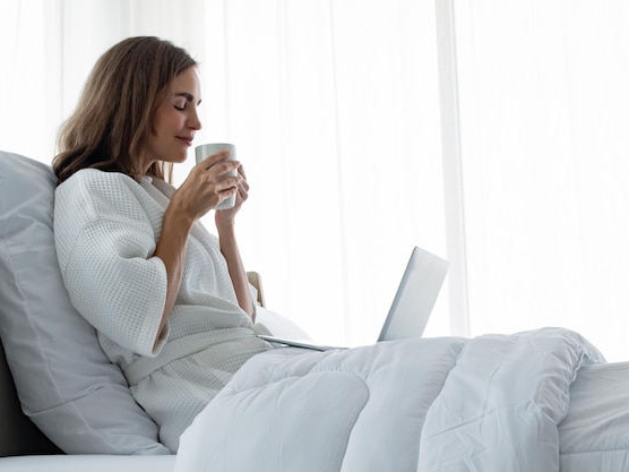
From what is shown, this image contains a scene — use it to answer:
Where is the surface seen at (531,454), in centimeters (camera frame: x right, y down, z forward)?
(20, 20, 79)

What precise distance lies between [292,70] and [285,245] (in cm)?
74

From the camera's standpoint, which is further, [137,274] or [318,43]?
[318,43]

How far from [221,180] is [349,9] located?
6.76 ft

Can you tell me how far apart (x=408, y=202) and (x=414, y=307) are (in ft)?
5.85

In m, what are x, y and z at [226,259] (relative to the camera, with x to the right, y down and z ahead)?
(-0.20, 0.06, 1.99)

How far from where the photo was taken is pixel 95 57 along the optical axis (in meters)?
3.55

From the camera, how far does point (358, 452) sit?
0.89 metres

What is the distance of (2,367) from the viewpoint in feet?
4.75

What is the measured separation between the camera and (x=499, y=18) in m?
3.32

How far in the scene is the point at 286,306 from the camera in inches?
138

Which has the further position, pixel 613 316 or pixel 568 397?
pixel 613 316

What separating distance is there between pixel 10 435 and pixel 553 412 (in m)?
0.97

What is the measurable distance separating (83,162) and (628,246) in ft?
6.97

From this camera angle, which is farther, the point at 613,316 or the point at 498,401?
the point at 613,316

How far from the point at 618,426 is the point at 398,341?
0.30 meters

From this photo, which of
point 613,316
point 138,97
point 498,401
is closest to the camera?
point 498,401

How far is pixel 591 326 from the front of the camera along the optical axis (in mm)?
3106

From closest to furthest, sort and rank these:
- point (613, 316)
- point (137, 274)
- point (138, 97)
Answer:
point (137, 274) → point (138, 97) → point (613, 316)

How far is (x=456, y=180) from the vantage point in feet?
10.9

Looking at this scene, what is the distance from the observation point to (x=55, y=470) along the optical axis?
1201 millimetres

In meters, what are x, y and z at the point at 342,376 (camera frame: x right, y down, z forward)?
(0.03, 0.17, 1.01)

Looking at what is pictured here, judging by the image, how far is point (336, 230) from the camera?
3473mm
